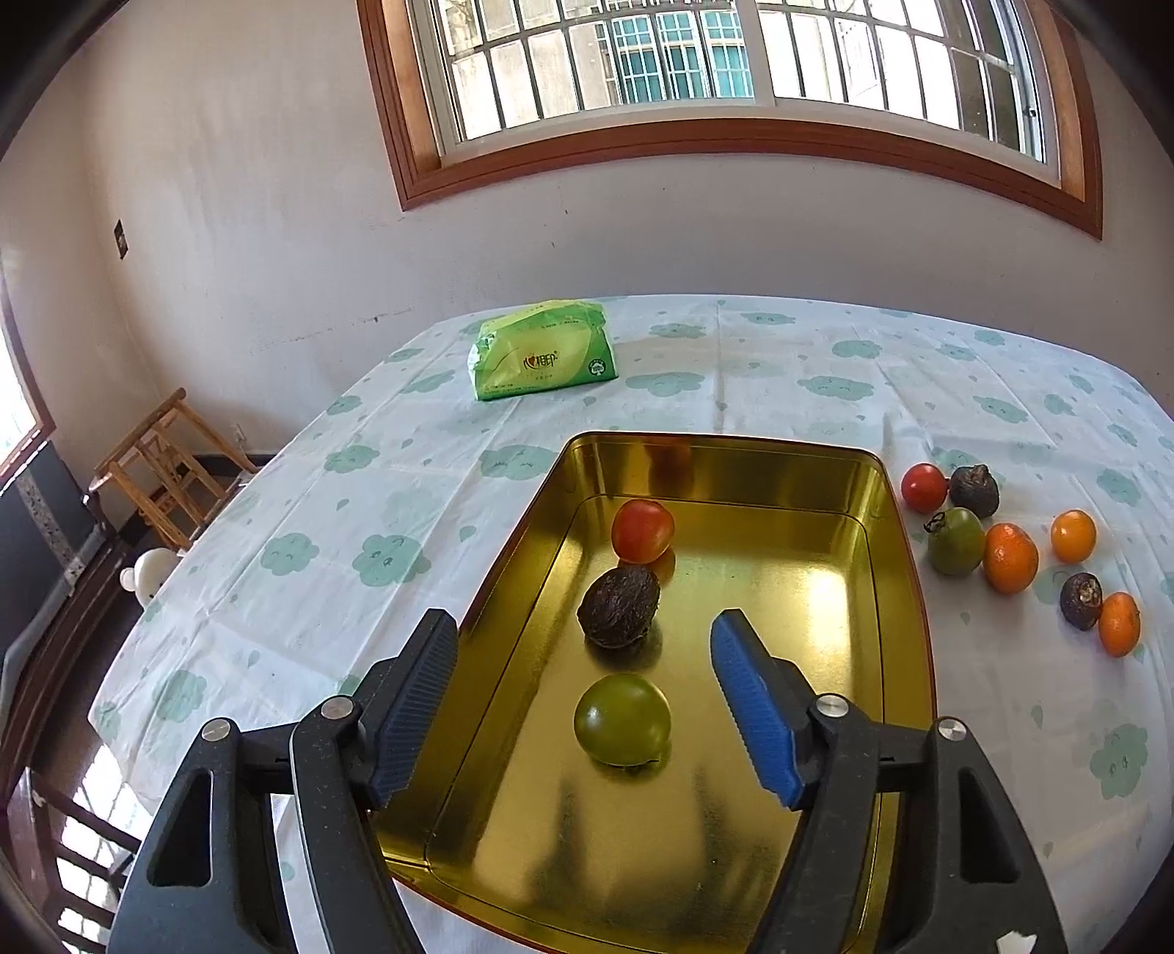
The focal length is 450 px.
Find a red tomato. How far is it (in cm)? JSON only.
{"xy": [643, 530], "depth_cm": 22.5}
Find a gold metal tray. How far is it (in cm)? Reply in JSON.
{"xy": [903, 588], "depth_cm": 15.4}
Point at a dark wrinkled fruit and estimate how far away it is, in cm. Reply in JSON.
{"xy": [618, 606], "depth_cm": 18.7}
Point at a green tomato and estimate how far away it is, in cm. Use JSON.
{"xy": [622, 720], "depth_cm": 14.7}
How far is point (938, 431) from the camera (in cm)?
27.5
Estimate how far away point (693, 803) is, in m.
0.141
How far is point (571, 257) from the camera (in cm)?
79.1
